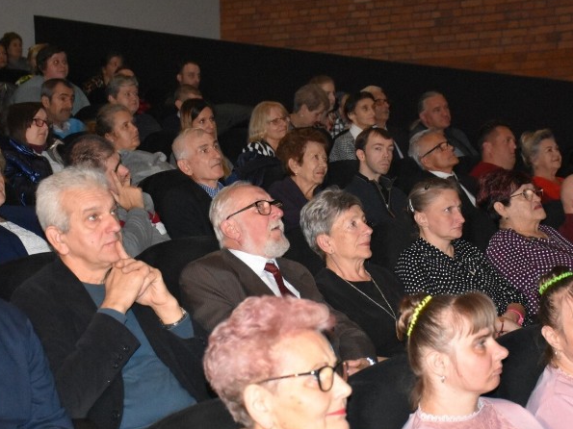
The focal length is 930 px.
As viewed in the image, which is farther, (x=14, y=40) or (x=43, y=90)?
(x=14, y=40)

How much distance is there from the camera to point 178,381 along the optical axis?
8.58 feet

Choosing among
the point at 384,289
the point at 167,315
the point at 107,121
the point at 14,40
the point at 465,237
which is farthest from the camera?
the point at 14,40

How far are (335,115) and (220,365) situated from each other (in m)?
5.72

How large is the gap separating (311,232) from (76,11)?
21.6ft

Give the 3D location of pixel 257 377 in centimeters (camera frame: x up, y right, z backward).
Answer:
(-31, -5, -175)

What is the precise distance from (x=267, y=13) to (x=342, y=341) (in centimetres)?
766

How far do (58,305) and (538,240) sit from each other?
8.02 ft

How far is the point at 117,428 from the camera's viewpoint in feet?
7.96

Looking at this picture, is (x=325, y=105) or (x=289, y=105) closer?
(x=325, y=105)

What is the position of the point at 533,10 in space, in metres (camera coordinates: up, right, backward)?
(1.94, 2.34, -8.90)

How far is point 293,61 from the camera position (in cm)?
871

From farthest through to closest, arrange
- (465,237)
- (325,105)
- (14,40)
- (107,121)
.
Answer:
(14,40) > (325,105) > (107,121) > (465,237)

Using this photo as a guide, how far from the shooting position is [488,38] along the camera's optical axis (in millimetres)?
9157

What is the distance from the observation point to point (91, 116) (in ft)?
22.2

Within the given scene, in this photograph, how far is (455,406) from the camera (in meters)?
2.32

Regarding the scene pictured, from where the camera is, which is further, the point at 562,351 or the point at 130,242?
the point at 130,242

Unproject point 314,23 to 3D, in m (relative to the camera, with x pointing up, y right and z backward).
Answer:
(2.06, 0.30, -10.11)

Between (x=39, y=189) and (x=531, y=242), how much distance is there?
230cm

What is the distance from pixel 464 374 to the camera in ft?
7.47

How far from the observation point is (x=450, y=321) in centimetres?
233

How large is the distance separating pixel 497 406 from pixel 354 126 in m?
4.15

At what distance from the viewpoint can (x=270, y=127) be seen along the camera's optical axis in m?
5.77
